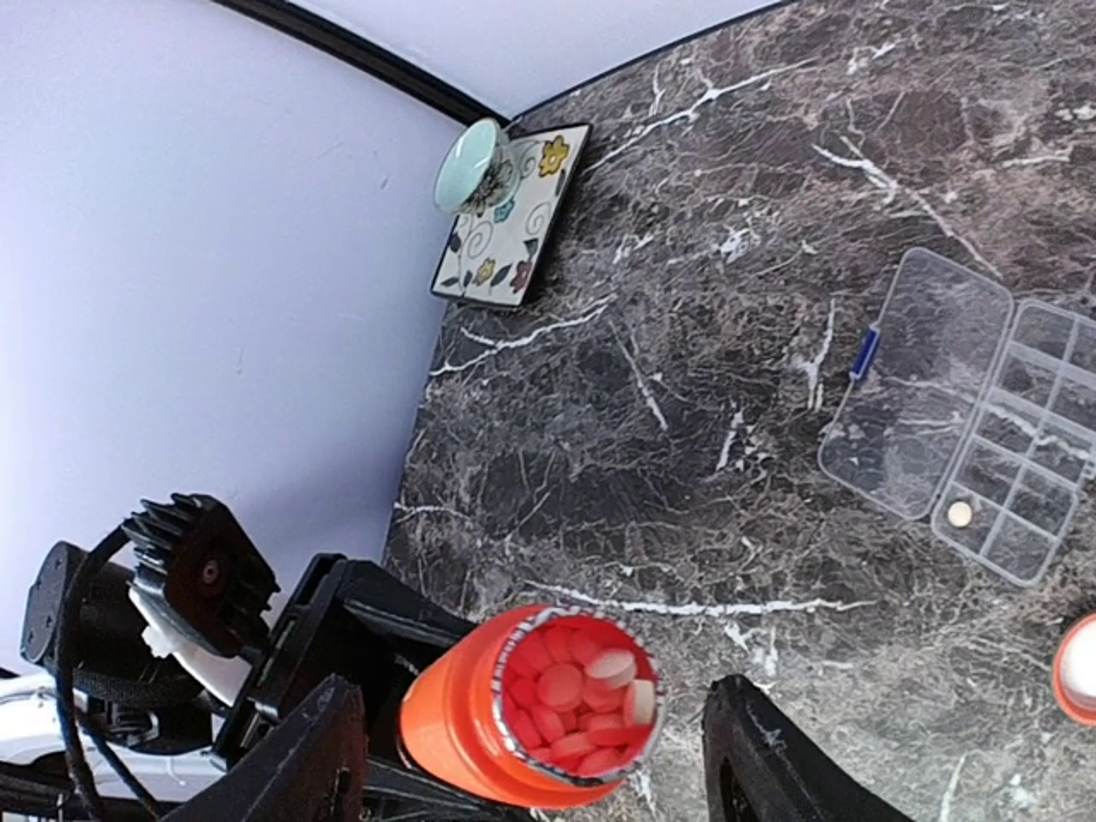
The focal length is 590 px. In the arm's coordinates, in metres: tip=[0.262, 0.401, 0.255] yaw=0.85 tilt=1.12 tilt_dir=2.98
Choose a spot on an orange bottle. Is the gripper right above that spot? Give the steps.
Orange bottle: at (458, 737)
Going straight down, the gripper lands at: (657, 697)
Offset right in the picture ≈ -0.032 m
Offset up in the picture ≈ -0.009 m
Picture right, in the arm's axes = (cos(yaw), sin(yaw)) = (cos(0.85), sin(0.85)) = (0.660, 0.751)
Picture up, in the arm's axes = (-sin(yaw), cos(yaw)) = (-0.751, 0.660)
Move = offset right × picture right + offset up × picture up = -0.032 × (0.660, 0.751) + (-0.009) × (-0.751, 0.660) = (-0.014, -0.030) m
Goal = tip + move = (0.262, 0.401) + (-0.014, -0.030) = (0.248, 0.371) m
Distance to move = √((-0.014)² + (-0.030)²) = 0.033 m
Lined up (within 0.02 m)? 0.033 ≥ 0.02, so no
